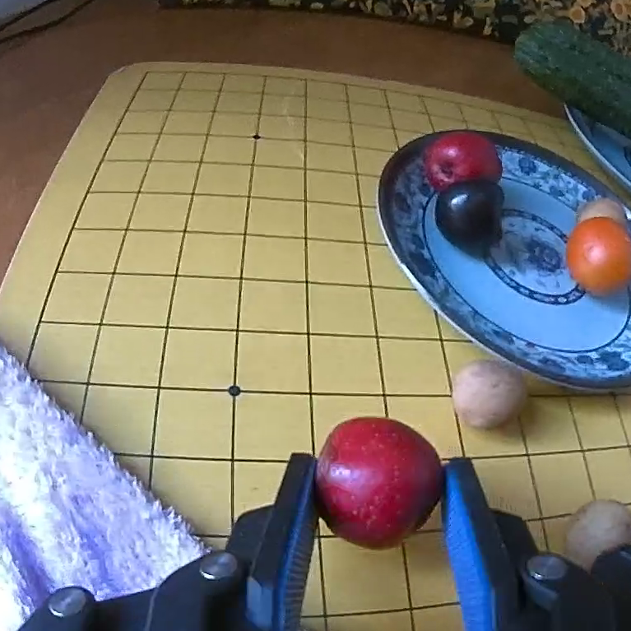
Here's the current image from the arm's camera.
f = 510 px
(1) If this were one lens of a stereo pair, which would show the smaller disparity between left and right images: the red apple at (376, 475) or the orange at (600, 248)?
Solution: The orange.
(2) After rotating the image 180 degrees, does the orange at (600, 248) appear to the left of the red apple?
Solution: Yes.
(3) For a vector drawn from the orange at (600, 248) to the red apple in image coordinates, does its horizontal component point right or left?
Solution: Left.
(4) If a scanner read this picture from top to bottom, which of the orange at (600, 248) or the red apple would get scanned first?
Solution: The orange.
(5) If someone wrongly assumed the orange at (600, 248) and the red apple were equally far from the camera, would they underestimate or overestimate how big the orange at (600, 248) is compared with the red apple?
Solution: Underestimate.
